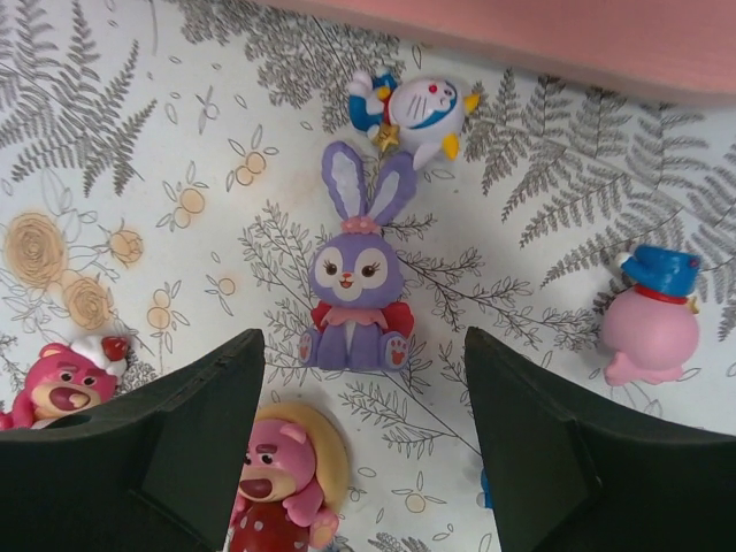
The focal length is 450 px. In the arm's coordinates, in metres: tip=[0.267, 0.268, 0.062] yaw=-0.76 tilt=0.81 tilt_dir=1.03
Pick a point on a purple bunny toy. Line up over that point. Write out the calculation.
Purple bunny toy: pixel (357, 282)
Going straight down, the gripper lands at: (378, 327)
Gap right in the picture ~ -0.007 m
Gap up in the picture ~ 0.016 m
Picture right, in the arm's axes = (cos(yaw), sin(yaw)) = (cos(-0.76), sin(-0.76)) = (0.725, -0.689)
Picture up, in the arm's axes = (-sin(yaw), cos(yaw)) = (0.689, 0.725)
Move = gap right * picture right + gap up * picture up = -0.007 * (0.725, -0.689) + 0.016 * (0.689, 0.725) = (0.006, 0.016) m
Target = tip + move = (0.267, 0.268) + (0.006, 0.016) = (0.273, 0.284) m
Distance to move = sqrt(0.006**2 + 0.016**2) = 0.017 m
Lined up to begin with (within 0.02 m)? 0.017 < 0.02, so yes
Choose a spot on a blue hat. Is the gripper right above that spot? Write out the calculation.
Blue hat: pixel (665, 270)
Going straight down, the gripper lands at: (378, 327)
Gap right in the picture ~ 0.098 m
Gap up in the picture ~ 0.022 m
Picture right, in the arm's axes = (cos(yaw), sin(yaw)) = (cos(-0.76), sin(-0.76)) = (0.725, -0.689)
Picture up, in the arm's axes = (-sin(yaw), cos(yaw)) = (0.689, 0.725)
Move = gap right * picture right + gap up * picture up = 0.098 * (0.725, -0.689) + 0.022 * (0.689, 0.725) = (0.086, -0.052) m
Target = tip + move = (0.267, 0.268) + (0.086, -0.052) = (0.353, 0.216) m
Distance to move = sqrt(0.086**2 + (-0.052)**2) = 0.100 m
Lined up (within 0.02 m)? 0.100 >= 0.02, so no
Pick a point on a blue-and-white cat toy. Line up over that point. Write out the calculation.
Blue-and-white cat toy: pixel (416, 112)
Going straight down, the gripper lands at: (378, 327)
Gap right in the picture ~ 0.015 m
Gap up in the picture ~ 0.077 m
Picture right, in the arm's axes = (cos(yaw), sin(yaw)) = (cos(-0.76), sin(-0.76)) = (0.725, -0.689)
Picture up, in the arm's axes = (-sin(yaw), cos(yaw)) = (0.689, 0.725)
Move = gap right * picture right + gap up * picture up = 0.015 * (0.725, -0.689) + 0.077 * (0.689, 0.725) = (0.064, 0.045) m
Target = tip + move = (0.267, 0.268) + (0.064, 0.045) = (0.331, 0.313) m
Distance to move = sqrt(0.064**2 + 0.045**2) = 0.078 m
Lined up to begin with (within 0.02 m)? 0.078 >= 0.02, so no
